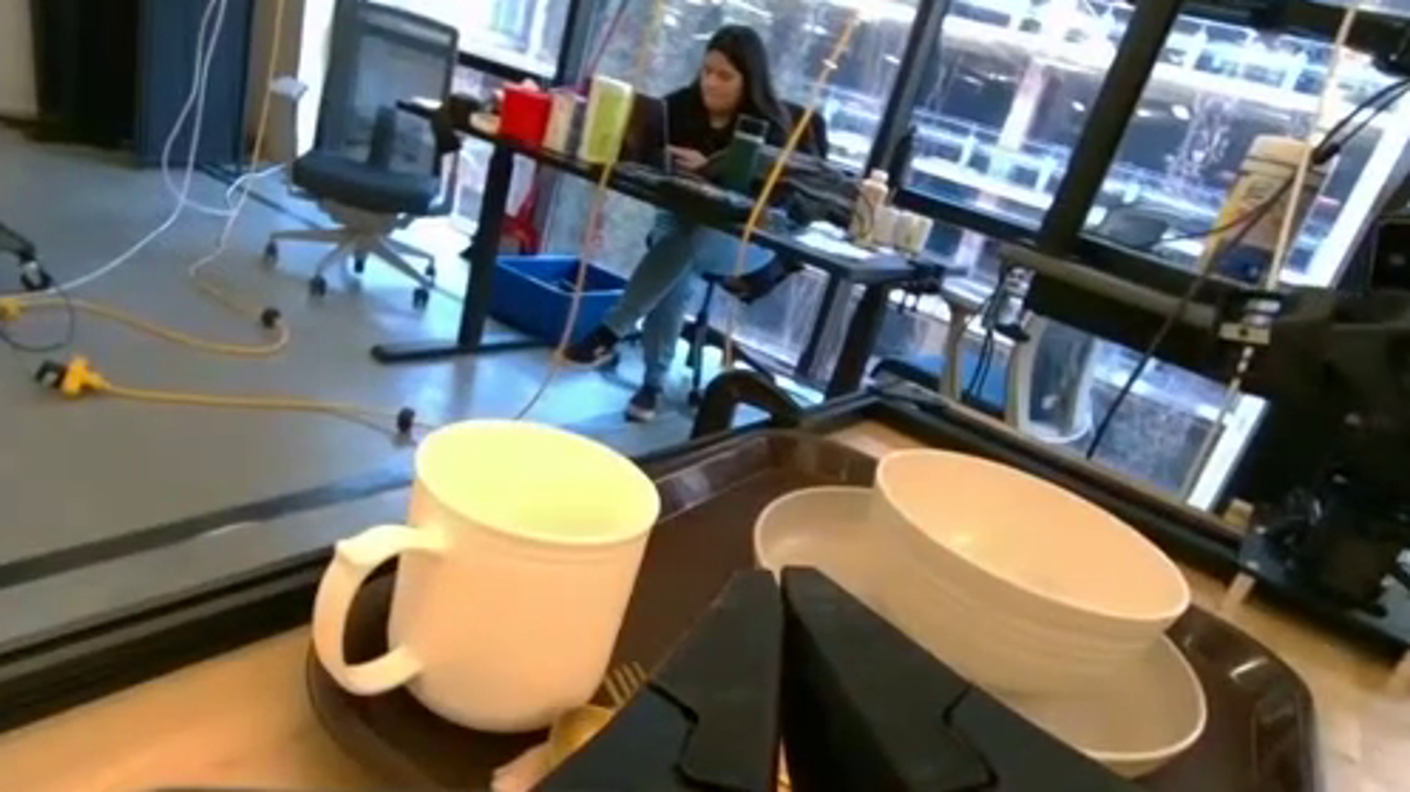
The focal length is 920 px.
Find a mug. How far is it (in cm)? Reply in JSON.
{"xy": [520, 543], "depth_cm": 28.9}
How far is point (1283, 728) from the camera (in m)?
0.488
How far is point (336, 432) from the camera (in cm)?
235.7
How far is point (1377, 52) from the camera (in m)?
1.077
